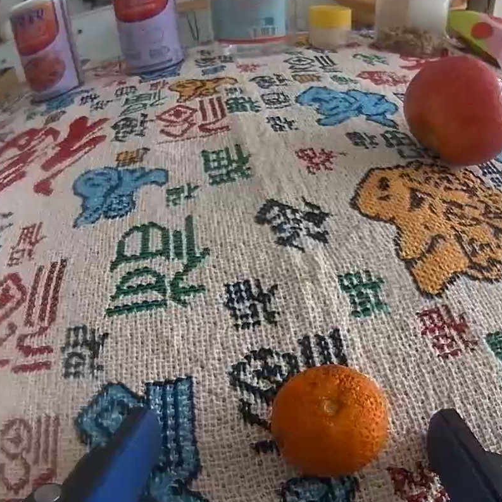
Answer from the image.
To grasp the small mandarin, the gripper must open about 32 millimeters.
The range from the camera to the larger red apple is 170 millimeters.
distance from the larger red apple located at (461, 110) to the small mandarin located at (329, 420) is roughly 169 millimeters
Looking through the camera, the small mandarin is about 96 millimeters away.
